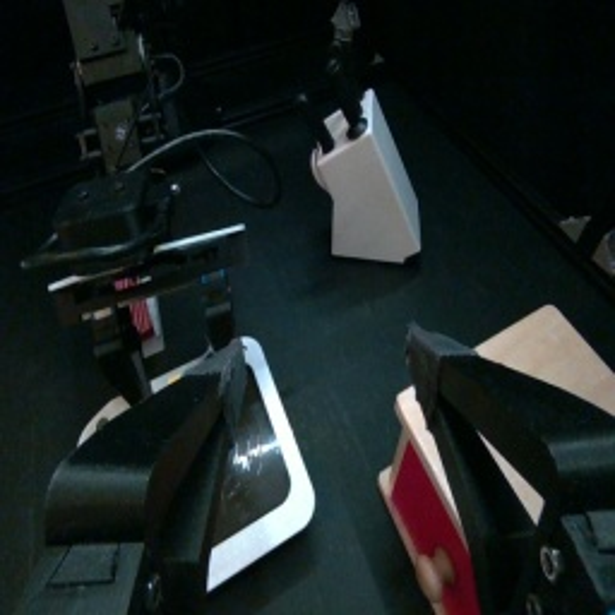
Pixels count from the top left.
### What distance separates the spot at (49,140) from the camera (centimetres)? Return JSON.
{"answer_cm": 67.7}

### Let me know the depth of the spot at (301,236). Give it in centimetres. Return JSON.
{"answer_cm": 53.0}

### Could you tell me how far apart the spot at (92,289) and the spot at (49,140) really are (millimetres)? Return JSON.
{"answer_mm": 550}

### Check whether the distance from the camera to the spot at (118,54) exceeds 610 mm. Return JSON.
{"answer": false}

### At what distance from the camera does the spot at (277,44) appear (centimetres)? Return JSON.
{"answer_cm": 80.7}

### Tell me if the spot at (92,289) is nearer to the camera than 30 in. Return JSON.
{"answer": true}

